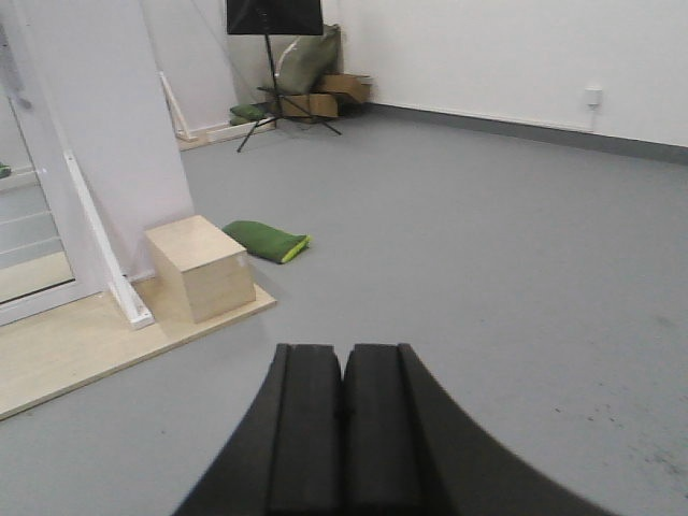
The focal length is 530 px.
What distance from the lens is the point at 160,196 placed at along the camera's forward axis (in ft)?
7.203

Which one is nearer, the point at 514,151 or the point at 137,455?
the point at 137,455

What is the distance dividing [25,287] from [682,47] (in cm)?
307.2

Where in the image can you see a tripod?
[275, 74]

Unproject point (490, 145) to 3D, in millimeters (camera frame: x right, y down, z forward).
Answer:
(949, -609, 3434)

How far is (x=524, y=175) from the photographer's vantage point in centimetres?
283.7

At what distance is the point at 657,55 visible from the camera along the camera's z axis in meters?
2.662

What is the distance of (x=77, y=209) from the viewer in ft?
6.729

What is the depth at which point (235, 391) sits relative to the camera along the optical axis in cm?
149.5

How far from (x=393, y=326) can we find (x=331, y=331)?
0.656 ft

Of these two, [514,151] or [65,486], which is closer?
[65,486]

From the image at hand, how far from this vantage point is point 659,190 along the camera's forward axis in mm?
2441

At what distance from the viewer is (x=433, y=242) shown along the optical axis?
2227 mm

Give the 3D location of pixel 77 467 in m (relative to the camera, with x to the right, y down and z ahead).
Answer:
(-0.643, 0.552, 1.314)

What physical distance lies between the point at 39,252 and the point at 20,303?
20.6 centimetres

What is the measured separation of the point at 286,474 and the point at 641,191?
2.741m

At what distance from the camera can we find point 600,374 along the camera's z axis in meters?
1.395

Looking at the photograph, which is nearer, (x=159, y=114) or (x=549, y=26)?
(x=159, y=114)
